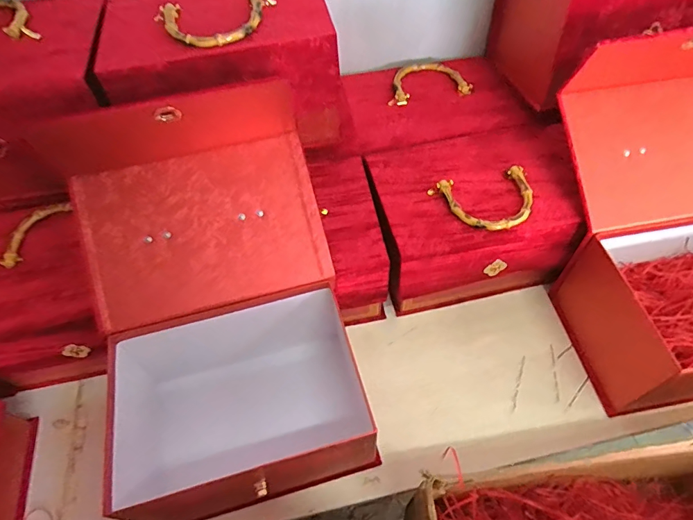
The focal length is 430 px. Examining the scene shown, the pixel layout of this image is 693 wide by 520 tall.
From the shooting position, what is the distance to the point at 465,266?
630mm

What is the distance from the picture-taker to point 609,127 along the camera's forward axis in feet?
1.998

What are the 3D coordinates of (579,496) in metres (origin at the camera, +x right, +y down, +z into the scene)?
(0.369, 0.374, 0.661)

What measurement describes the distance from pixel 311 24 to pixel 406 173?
0.245 meters

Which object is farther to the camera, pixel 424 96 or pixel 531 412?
pixel 424 96

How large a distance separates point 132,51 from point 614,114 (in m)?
0.759

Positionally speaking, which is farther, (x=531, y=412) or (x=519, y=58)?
(x=519, y=58)

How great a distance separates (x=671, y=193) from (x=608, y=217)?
107 millimetres

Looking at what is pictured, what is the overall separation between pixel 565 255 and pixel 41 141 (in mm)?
747

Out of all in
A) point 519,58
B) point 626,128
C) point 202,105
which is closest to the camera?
point 202,105

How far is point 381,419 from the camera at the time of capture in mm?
624

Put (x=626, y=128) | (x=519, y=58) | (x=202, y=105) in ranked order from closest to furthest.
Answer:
(x=202, y=105) → (x=626, y=128) → (x=519, y=58)

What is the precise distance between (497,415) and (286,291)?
0.358m

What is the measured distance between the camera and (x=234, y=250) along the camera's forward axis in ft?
1.845

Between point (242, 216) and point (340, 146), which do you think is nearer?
point (242, 216)

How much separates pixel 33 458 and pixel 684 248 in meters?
1.017

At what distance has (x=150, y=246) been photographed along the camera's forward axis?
551mm

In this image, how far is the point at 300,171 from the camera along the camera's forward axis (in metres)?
0.573

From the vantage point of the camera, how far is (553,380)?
641 mm

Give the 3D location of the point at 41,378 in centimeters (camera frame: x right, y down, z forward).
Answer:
(-45.4, 17.7, 64.2)

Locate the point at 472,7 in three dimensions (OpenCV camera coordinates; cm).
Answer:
(22.5, -45.2, 77.3)

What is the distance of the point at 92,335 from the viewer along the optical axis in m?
0.585

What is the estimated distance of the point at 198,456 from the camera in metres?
0.588
